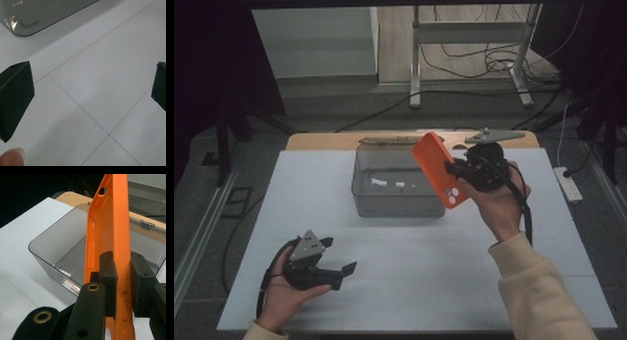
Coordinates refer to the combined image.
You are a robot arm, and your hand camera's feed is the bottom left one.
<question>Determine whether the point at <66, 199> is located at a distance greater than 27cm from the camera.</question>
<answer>Yes</answer>
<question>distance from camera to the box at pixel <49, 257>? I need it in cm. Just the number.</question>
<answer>37.2</answer>
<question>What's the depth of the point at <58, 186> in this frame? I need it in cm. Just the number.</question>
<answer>143.4</answer>
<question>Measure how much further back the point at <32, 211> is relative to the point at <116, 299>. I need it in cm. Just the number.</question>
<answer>47.9</answer>
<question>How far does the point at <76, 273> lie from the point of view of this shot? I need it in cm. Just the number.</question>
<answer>35.9</answer>
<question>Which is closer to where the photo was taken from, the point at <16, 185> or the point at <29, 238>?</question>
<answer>point at <29, 238></answer>
